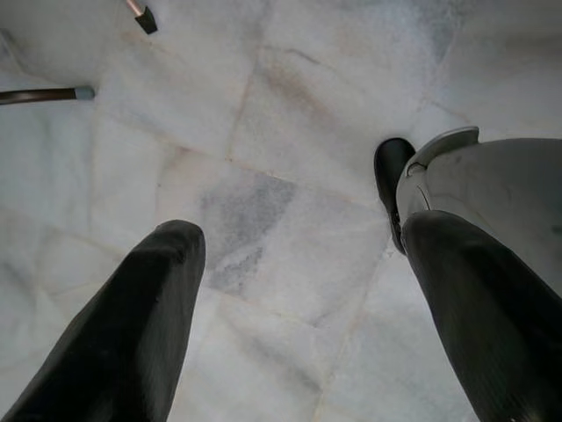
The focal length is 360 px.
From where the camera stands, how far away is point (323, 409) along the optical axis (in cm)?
69.1

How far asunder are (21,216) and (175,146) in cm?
42.0

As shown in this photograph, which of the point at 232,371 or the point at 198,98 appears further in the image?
the point at 232,371

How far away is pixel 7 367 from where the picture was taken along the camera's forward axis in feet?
2.81

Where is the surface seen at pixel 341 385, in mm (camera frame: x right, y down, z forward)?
(107, 332, 675)

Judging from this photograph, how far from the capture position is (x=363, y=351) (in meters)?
0.65

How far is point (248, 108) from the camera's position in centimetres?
60.5

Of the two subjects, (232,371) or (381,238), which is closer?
(381,238)

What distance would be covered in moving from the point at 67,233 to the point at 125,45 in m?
0.40

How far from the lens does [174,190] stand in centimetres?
66.2

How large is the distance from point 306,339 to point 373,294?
154 mm

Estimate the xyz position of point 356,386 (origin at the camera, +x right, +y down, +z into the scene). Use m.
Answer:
(0.136, 0.331, 0.669)

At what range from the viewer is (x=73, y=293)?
2.556 ft

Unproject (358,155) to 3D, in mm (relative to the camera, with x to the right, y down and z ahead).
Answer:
(122, -91, 587)

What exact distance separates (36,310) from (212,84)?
664 millimetres

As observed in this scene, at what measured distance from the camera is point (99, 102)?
0.65 metres

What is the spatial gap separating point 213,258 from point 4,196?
50.1 cm

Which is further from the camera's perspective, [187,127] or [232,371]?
[232,371]

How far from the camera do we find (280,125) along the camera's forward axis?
0.60 m

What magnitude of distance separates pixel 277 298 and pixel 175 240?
0.61m

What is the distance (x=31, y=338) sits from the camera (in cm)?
83.1
